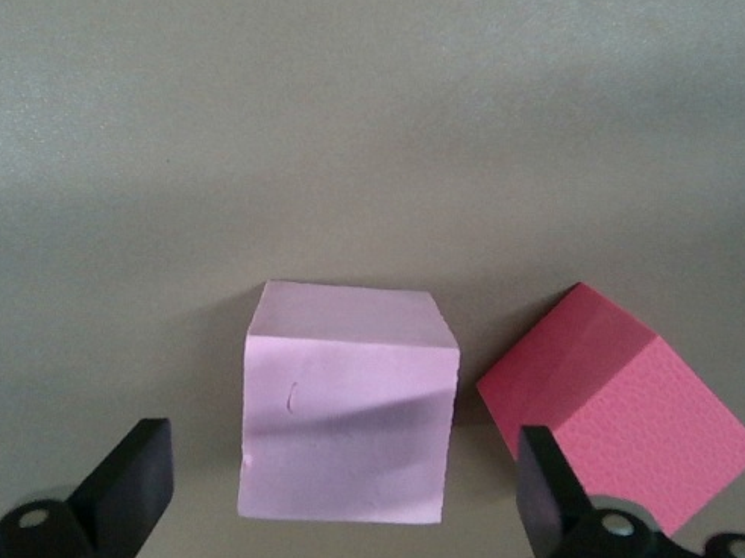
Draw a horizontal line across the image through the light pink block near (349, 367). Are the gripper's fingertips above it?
no

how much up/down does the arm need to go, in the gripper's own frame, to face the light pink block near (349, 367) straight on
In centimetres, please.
up: 2.3

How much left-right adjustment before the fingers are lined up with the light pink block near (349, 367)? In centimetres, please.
right: 0.1

